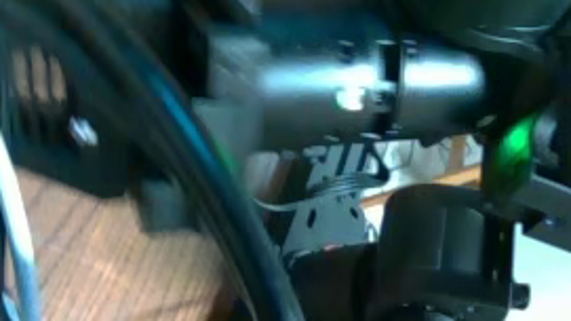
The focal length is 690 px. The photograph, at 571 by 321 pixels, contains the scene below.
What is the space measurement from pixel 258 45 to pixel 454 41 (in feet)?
0.203

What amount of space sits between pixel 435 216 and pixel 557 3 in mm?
167

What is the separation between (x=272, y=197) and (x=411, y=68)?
0.278m

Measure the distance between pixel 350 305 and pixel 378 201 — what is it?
15.3cm

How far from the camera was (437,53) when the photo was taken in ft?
0.682

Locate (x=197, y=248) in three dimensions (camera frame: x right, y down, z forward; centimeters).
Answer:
(-5.3, 5.2, 41.6)

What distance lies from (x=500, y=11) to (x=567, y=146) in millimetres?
47

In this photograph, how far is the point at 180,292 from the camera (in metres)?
0.398

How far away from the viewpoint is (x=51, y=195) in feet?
1.143

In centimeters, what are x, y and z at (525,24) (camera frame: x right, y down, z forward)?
(6.7, -3.8, 18.9)

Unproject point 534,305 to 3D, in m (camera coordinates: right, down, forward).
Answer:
(0.114, 0.066, 0.312)

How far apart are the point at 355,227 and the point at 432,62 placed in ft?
0.956

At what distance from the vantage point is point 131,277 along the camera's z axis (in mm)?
375

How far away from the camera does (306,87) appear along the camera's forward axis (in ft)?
0.652

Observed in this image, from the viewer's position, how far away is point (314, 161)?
48.5 centimetres

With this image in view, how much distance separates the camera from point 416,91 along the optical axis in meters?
0.209

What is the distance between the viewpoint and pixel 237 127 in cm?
17.7

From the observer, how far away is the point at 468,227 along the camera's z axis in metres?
0.328
